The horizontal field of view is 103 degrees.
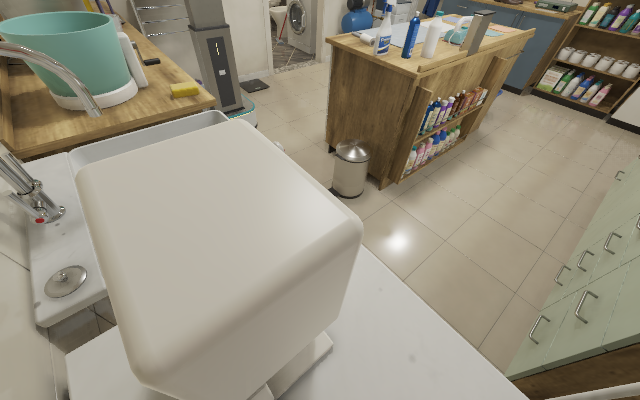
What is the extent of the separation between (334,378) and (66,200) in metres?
0.766

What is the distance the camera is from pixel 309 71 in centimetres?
358.7

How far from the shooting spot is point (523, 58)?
3.162m

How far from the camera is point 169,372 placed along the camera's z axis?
5.47 inches

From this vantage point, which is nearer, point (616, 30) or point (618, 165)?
point (618, 165)

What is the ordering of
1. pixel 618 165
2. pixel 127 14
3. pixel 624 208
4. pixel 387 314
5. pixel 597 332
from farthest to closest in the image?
pixel 618 165, pixel 127 14, pixel 624 208, pixel 597 332, pixel 387 314

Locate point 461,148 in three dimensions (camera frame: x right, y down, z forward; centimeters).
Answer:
(135.5, -49.3, 246.6)

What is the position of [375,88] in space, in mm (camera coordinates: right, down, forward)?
(346, -695, 1605)

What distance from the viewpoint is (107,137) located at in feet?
2.926

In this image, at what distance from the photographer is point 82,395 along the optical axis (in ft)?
1.316

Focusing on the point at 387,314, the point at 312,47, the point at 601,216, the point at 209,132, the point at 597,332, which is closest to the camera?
the point at 209,132

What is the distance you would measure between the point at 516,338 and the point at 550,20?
11.382 feet

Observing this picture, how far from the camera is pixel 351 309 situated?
0.515m

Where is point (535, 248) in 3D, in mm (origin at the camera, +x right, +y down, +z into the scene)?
(1421, 320, 1698)

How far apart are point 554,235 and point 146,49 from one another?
2785 millimetres

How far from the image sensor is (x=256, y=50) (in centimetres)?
311.1

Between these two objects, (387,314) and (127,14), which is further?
(127,14)

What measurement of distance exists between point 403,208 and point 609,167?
2.158 meters

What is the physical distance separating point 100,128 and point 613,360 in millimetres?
1696

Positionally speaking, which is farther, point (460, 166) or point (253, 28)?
point (253, 28)

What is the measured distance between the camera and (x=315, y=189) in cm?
23.0

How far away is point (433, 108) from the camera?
5.140ft

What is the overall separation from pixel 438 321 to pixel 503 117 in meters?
3.299
